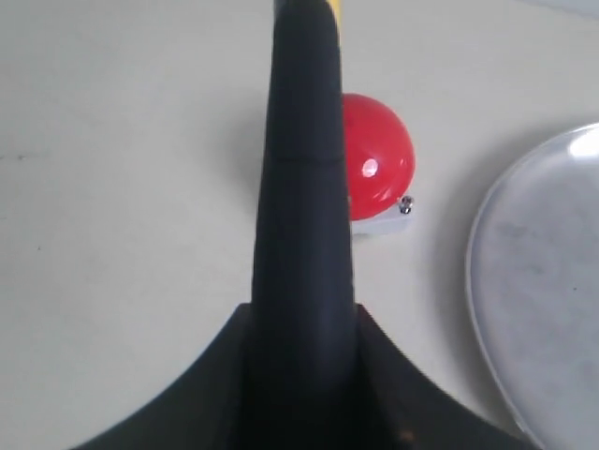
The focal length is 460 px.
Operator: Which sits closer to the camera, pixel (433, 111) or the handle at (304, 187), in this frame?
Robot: handle at (304, 187)
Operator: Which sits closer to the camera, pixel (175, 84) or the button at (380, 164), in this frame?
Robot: button at (380, 164)
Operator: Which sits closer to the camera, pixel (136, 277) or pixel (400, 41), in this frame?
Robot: pixel (136, 277)
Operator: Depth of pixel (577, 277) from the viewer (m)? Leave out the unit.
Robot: 0.277
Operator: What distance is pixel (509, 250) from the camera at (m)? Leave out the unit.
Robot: 0.288
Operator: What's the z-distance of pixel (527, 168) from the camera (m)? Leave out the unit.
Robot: 0.306
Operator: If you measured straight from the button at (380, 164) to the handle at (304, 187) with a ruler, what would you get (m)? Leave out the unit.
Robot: 0.175
